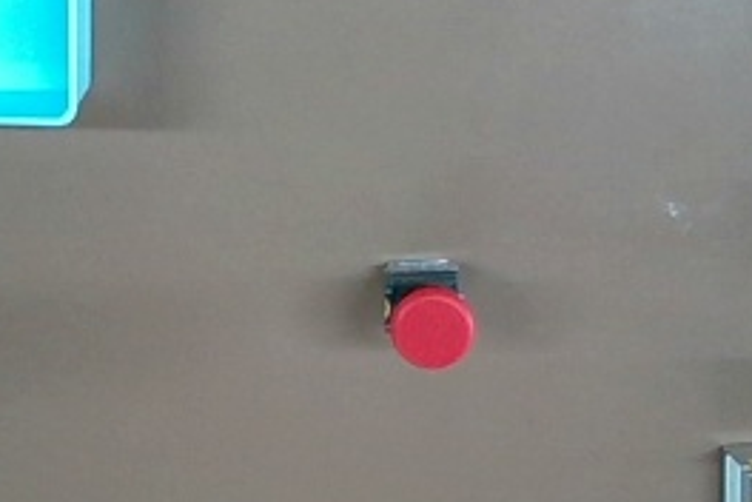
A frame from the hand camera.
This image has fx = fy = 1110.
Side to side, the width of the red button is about 38 millimeters.
